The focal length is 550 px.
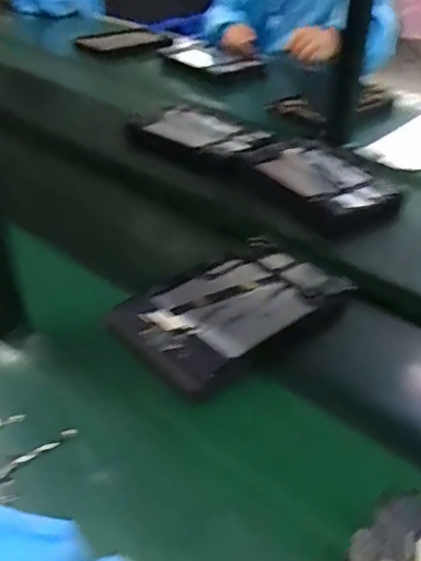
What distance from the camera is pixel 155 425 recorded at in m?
0.496

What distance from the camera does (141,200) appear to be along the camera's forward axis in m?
1.159

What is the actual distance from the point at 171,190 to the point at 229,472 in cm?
70.4

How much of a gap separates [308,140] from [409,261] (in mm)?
291

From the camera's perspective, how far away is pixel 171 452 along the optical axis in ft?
1.603

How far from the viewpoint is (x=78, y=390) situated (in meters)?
0.519

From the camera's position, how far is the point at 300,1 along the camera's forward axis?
5.069 feet

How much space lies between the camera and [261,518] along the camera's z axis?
478 mm

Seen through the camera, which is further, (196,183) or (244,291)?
(196,183)

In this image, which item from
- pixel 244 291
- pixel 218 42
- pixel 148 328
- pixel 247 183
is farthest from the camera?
pixel 218 42

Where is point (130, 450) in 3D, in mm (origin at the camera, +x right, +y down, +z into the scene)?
(-71, 150, 478)

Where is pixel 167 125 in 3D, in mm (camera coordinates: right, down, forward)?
(-83, -301, 1093)

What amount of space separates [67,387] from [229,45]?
4.161 ft

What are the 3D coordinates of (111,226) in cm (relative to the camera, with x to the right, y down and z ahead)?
(-20.4, -11.0, 114.7)

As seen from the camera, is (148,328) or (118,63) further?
(118,63)

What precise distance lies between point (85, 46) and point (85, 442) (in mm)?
1563

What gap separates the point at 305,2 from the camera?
60.08 inches

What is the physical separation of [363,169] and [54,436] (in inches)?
28.38

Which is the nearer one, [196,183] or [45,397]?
[45,397]

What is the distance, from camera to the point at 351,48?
94.4 cm

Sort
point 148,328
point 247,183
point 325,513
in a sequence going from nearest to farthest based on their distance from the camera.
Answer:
point 325,513
point 148,328
point 247,183

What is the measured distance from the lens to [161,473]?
1.558 ft

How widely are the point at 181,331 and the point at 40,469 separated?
19.2 cm
